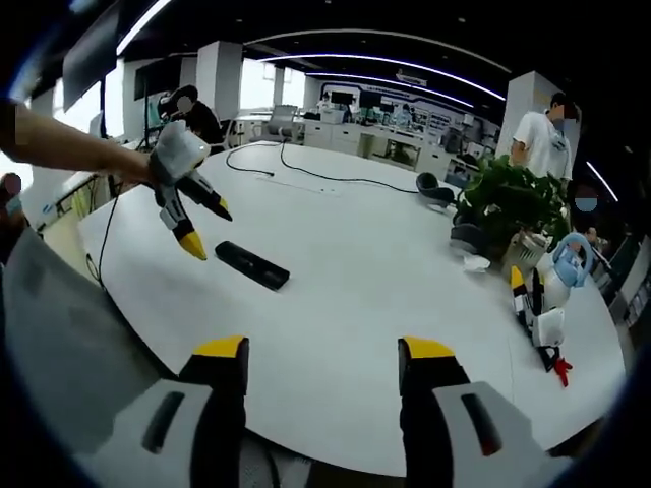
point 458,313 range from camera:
12 inches
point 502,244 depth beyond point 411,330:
5 inches
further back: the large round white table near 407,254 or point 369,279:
the large round white table near 407,254
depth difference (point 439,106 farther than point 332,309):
170 inches
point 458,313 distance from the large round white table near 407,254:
7 inches
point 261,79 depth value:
173 inches
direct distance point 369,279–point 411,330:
5 inches
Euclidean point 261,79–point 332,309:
249 inches
